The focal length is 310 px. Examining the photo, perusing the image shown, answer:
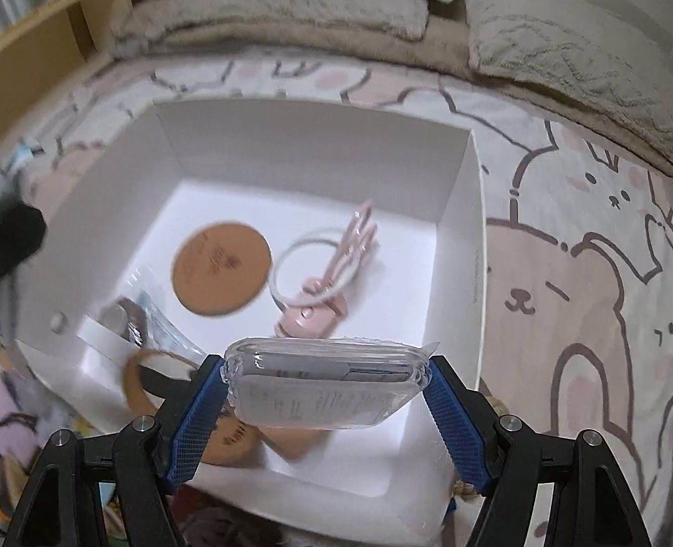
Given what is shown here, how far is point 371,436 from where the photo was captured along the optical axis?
0.690 ft

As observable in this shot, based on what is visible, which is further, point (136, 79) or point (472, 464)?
point (136, 79)

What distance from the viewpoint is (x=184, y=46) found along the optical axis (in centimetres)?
55.5

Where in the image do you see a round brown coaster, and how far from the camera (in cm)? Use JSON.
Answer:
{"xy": [221, 267], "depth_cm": 27.3}

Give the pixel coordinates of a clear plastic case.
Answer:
(324, 386)

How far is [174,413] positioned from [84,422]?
0.595 ft

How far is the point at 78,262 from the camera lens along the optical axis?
216 millimetres

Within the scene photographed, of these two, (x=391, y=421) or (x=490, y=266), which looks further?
(x=490, y=266)

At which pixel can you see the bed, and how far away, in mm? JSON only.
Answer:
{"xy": [594, 284], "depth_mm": 274}

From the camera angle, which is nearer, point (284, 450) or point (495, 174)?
point (284, 450)

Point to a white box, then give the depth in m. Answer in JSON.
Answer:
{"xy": [464, 244], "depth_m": 0.192}

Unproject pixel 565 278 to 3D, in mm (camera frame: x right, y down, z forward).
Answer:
(254, 4, 280)

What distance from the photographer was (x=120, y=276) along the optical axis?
0.275 meters

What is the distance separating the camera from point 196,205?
32.2cm

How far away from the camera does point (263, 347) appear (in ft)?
0.341

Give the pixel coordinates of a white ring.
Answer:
(312, 269)

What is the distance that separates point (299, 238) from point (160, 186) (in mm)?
178

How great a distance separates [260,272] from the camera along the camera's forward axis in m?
0.272

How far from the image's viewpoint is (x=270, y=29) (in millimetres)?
518

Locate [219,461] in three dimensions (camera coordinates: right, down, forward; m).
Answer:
(-0.067, 0.109, 0.150)

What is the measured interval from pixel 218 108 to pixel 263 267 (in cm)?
15.6

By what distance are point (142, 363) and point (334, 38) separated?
0.657 meters
